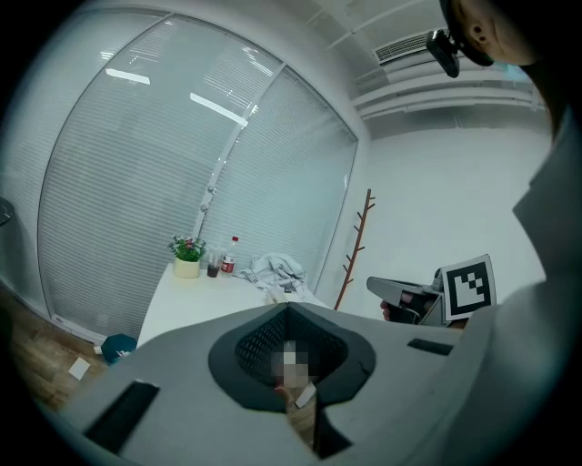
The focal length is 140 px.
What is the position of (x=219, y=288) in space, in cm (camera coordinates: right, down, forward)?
(-32.0, 25.5, 55.0)

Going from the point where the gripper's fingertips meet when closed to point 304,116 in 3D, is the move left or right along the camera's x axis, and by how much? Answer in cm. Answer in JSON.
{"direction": "right", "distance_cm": 9.8}

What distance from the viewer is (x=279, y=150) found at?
846 mm

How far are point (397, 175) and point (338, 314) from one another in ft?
5.550

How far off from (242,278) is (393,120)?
2.541m

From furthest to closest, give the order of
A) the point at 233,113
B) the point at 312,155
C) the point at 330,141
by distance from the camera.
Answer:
1. the point at 330,141
2. the point at 312,155
3. the point at 233,113

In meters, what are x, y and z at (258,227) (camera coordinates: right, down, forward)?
(-0.205, -0.033, 0.855)

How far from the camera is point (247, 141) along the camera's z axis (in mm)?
714

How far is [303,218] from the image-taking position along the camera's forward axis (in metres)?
1.058

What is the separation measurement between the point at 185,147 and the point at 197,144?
0.226 ft

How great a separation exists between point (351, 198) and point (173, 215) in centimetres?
149.6

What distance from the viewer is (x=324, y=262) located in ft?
4.247

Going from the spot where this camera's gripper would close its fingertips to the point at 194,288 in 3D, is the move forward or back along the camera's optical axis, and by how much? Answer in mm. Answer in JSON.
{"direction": "forward", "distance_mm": 357}

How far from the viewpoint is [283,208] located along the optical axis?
93.9 centimetres

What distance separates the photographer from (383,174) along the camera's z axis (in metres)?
1.296

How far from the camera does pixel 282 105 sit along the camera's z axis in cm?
78.3

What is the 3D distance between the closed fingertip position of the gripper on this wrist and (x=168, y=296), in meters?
0.510

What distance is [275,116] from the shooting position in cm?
77.6

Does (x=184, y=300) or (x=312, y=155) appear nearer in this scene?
(x=184, y=300)

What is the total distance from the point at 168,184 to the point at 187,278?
0.470 metres

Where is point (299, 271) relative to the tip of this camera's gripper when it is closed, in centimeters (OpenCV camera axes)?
(4.8, 20.1, 75.3)

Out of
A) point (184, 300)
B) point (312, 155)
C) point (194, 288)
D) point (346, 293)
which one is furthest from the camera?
point (346, 293)

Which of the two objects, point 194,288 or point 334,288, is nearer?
point 194,288

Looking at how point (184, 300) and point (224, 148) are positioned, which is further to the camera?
point (224, 148)

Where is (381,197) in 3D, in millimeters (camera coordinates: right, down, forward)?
(945, -360, 1259)

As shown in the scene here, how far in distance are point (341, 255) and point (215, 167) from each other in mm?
1370

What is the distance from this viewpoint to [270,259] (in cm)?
80.9
